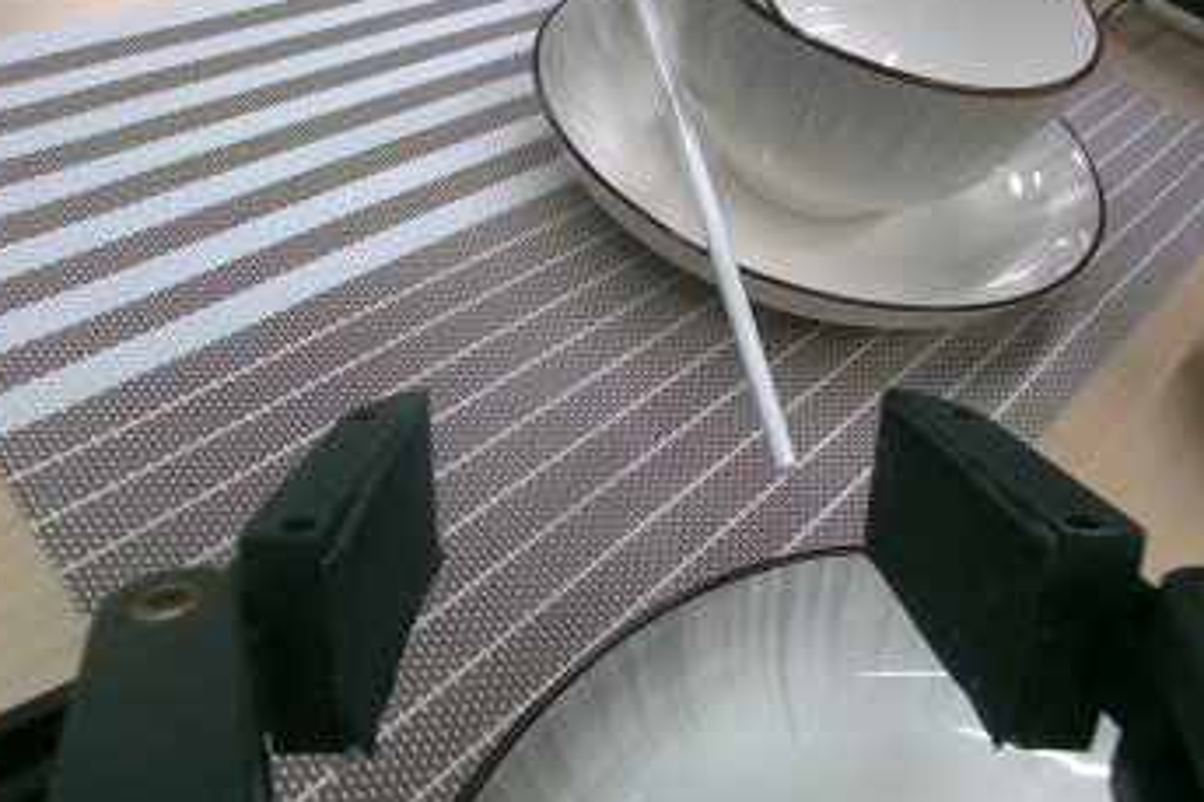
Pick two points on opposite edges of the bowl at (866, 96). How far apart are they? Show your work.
Physical size ≈ 9.0 cm
Opposite edges: (691, 96), (1062, 96)
Size in pixels = 1062 − 691 = 371 px
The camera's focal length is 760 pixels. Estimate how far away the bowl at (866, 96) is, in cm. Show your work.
Distance from the camera = focal length × physical size / size in pixels = 760 × 9.0 / 371 = 18.4 cm
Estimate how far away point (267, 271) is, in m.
0.201
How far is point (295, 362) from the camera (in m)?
0.186
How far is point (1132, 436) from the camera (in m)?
0.218
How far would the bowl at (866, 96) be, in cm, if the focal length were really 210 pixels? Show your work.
Distance from the camera = focal length × physical size / size in pixels = 210 × 9.0 / 371 = 5.1 cm
